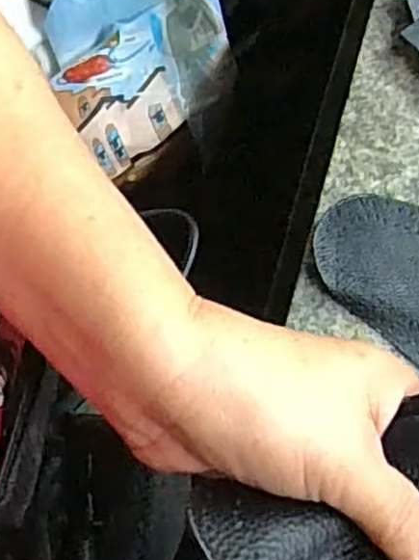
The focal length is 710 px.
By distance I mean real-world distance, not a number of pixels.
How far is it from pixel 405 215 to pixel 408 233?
0.011 metres

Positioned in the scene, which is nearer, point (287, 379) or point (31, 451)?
point (287, 379)

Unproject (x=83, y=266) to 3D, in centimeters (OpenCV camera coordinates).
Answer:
(-4.0, -0.5, 22.6)

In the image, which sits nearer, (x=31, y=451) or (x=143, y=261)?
(x=143, y=261)

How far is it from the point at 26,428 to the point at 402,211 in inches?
9.81

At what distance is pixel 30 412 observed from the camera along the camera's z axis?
0.285 metres

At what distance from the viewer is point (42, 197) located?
0.768ft

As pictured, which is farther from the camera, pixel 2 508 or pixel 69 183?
pixel 2 508

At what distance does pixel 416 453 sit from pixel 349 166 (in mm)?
221

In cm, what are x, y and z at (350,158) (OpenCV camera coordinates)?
(8.7, -7.5, 42.6)

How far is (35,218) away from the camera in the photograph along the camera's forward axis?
0.766 ft

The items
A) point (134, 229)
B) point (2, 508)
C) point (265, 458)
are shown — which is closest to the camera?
point (265, 458)

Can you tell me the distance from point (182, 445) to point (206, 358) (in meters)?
0.030

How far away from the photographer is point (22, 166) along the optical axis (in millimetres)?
238

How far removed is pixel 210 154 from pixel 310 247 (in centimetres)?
32.2

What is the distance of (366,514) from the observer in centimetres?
22.2

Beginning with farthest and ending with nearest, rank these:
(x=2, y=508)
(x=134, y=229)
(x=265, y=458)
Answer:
(x=2, y=508), (x=134, y=229), (x=265, y=458)

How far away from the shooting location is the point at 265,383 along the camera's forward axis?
0.217 metres

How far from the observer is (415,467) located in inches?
9.69

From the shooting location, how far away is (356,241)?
0.414m

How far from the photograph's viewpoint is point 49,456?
0.317 m

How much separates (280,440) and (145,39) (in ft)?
1.651

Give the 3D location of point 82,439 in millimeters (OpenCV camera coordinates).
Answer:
(-55, 68, 319)
